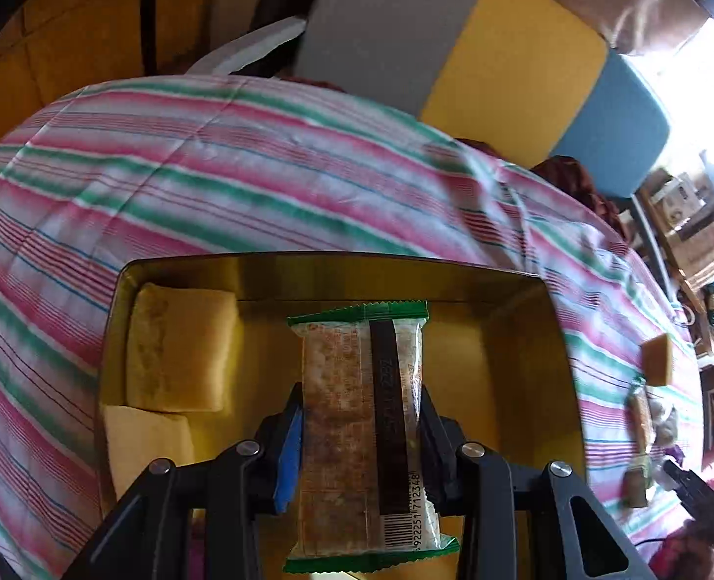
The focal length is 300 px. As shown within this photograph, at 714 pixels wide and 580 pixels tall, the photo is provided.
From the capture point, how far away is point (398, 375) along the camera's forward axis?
0.336ft

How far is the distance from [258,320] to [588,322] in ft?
1.08

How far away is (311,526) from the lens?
0.07 meters

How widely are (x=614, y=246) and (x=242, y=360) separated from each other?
0.55 metres

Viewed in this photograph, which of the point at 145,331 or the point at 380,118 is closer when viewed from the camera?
the point at 145,331

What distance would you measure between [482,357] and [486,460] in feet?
0.53

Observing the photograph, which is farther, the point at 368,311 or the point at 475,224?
the point at 475,224

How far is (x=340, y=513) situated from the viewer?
75 mm

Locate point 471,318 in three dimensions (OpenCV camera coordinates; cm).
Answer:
(9.0, 2.1, 22.5)

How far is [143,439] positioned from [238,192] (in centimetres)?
19.6

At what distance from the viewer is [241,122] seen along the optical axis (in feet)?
0.87

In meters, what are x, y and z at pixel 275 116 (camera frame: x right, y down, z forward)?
(-0.087, -0.188, 0.276)

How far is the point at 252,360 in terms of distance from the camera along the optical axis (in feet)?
0.56

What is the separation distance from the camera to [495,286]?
20.0 cm

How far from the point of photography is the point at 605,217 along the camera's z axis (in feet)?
1.57

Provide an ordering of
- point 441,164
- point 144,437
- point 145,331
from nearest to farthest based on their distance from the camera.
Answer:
point 144,437 → point 145,331 → point 441,164

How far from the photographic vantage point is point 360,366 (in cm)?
10.4

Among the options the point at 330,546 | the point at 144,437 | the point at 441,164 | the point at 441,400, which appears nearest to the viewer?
the point at 330,546

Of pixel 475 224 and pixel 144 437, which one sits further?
pixel 475 224

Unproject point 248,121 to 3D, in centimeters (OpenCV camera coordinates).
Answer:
(-11.3, -17.8, 26.6)

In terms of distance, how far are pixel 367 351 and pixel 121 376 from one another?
0.13 metres

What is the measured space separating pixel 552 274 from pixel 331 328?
0.29 meters

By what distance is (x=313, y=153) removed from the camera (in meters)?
0.26
